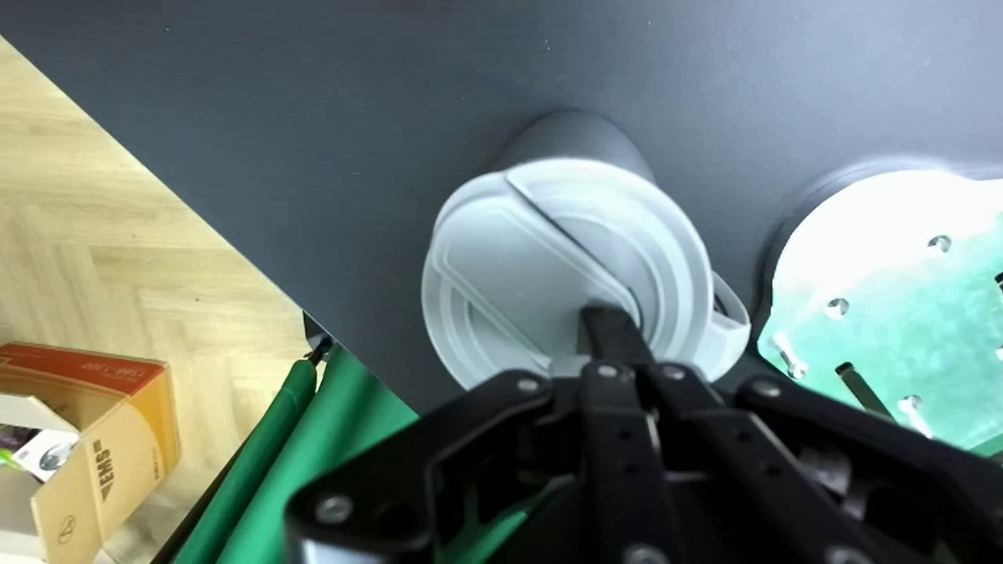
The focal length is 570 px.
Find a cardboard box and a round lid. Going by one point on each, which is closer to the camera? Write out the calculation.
Cardboard box: pixel (92, 394), depth ≈ 127.7 cm
Round lid: pixel (562, 237), depth ≈ 16.6 cm
Compare the depths: 16.6 < 127.7
Closer: round lid
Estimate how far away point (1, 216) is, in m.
1.295
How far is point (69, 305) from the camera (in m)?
1.375
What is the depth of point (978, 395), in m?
0.413
